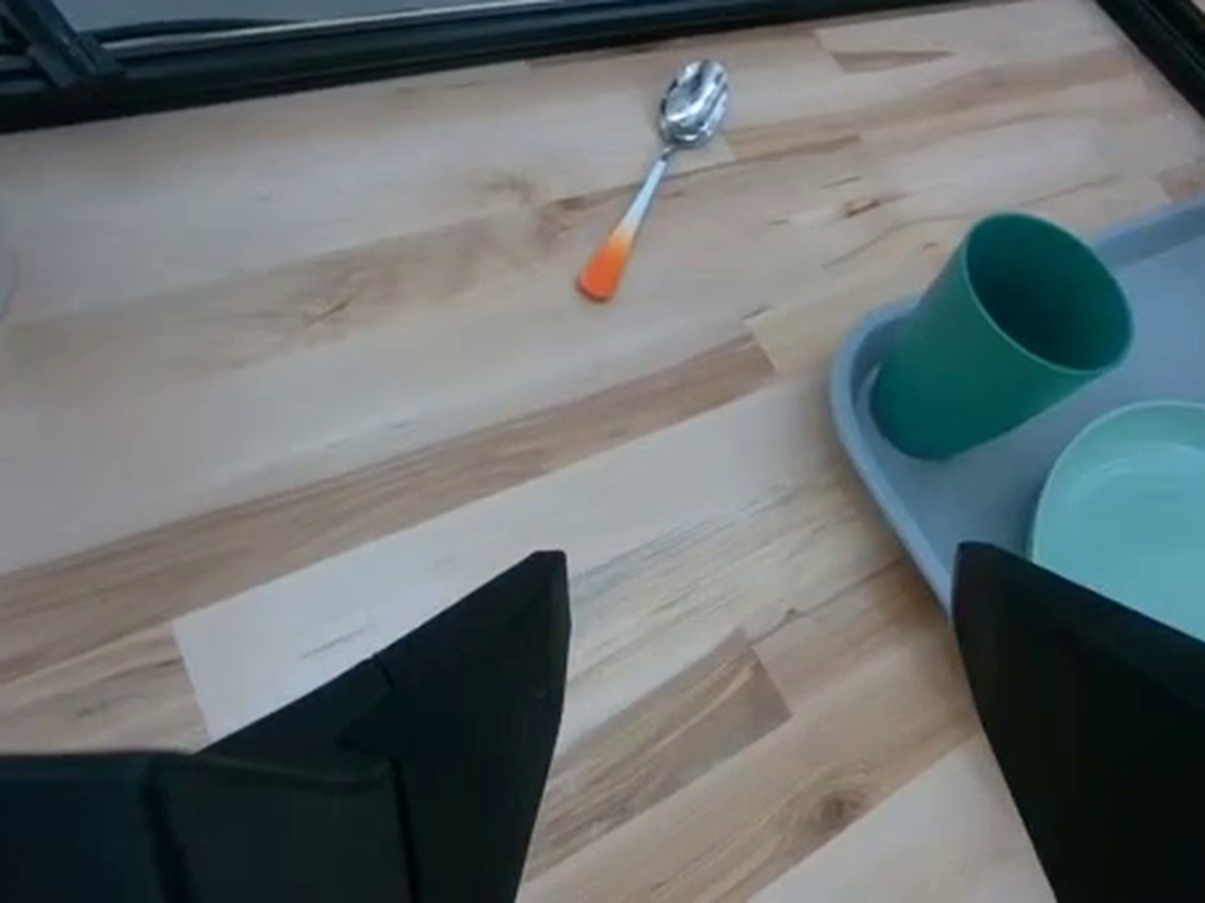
[request] Width of the cup at (x=999, y=361) greater than 2.9 centimetres?
[reply] Yes.
[request] distance camera the plate at (x=1198, y=520)
Roughly is fine. Reply in plain English.
[reply] The plate at (x=1198, y=520) sits about 43 centimetres away.
[request] Please identify which of the cup at (x=999, y=361) and the spoon at (x=700, y=94) is nearest the camera. Reply in plain English.
[reply] Pretty sure it's the cup.
[request] Work out how long the cup at (x=999, y=361) is. Roughly is fine. Reply in plain English.
[reply] I'd put the cup at (x=999, y=361) at 12 centimetres.
